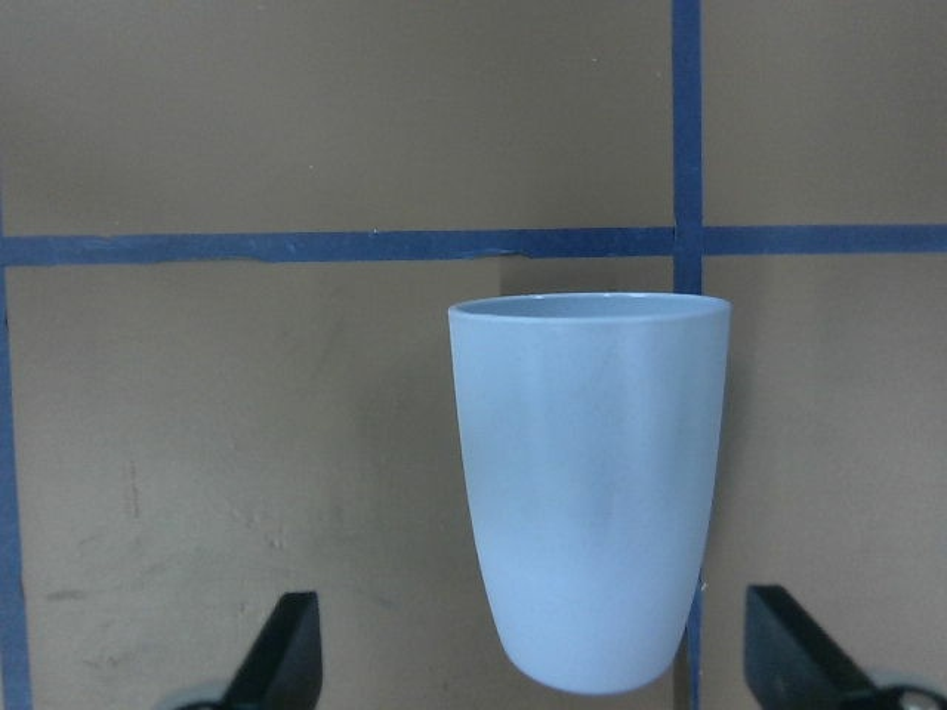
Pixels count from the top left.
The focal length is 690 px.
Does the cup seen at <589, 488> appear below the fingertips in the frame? No.
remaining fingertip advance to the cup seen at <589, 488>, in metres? 0.016 m along the approach axis.
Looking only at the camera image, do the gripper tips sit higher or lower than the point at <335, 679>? The gripper tips are higher in the camera image.
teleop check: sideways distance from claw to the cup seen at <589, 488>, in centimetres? Probably 1.6 cm to the right.
